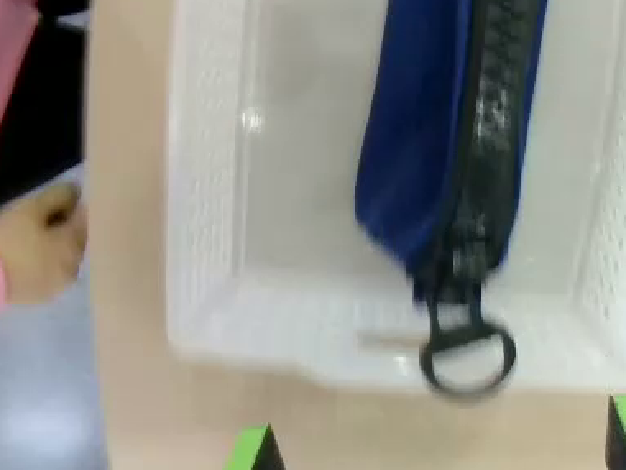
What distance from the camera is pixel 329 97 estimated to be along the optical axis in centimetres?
28.9

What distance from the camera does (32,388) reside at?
142.6 centimetres

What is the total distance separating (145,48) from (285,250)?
130 mm

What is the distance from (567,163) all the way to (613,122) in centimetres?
3.3

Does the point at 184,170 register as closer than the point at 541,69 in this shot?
Yes

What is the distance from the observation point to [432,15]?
0.254m

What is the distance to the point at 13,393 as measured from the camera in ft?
4.715

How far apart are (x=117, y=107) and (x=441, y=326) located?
20.1 cm

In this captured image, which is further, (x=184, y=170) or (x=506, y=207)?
(x=184, y=170)

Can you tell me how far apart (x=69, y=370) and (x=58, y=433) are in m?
0.208

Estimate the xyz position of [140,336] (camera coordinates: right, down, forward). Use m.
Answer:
(-0.102, 0.058, 0.337)

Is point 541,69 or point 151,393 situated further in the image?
point 151,393

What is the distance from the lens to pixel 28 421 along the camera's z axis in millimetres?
1454

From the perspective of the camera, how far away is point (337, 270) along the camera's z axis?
0.310 meters

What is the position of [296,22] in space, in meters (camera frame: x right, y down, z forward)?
(-0.010, -0.104, 0.281)

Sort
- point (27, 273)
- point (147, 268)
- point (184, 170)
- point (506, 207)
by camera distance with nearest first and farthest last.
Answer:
point (506, 207) → point (184, 170) → point (147, 268) → point (27, 273)

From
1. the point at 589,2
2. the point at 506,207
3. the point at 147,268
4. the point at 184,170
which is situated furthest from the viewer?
the point at 147,268

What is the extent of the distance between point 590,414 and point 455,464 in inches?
3.50

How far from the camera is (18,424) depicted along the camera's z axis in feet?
4.797

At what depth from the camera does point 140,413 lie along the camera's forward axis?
351 mm

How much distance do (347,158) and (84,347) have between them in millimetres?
1277

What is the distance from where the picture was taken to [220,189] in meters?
0.281

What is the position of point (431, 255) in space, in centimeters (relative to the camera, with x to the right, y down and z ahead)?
(4.5, 0.8, 22.4)
